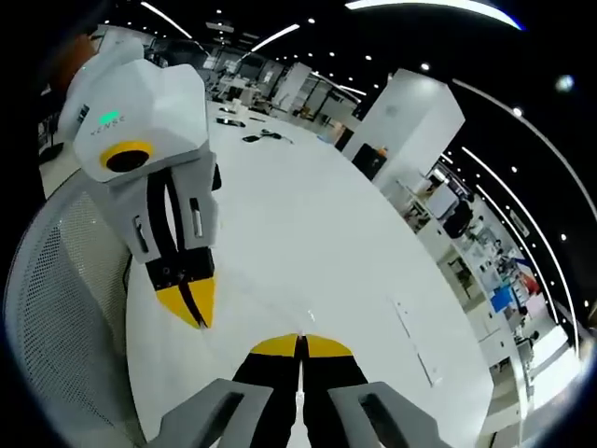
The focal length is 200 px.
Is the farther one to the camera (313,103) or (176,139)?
(313,103)

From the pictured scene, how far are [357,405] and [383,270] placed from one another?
0.584 m

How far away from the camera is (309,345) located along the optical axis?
0.092 metres

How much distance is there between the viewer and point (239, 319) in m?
0.275

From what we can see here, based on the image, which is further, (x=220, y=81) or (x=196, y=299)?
(x=220, y=81)

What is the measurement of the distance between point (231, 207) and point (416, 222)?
3.783m

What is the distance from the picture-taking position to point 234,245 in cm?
37.0

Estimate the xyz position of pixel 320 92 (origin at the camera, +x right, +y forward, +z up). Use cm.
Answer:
(67.3, 494.0, 468.6)

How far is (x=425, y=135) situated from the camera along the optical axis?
195.9 centimetres

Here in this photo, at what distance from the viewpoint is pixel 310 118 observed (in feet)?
18.128

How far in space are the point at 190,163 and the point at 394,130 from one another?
9.257 feet

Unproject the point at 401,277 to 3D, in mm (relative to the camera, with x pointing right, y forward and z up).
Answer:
(349, 601, -127)

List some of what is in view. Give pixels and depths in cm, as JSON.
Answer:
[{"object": "smooth white table", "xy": [354, 233], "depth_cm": 64.0}]

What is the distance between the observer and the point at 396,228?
919 millimetres

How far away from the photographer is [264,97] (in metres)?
4.716

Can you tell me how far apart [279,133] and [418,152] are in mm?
2107

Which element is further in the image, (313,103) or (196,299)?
(313,103)

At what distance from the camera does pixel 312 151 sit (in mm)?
1128
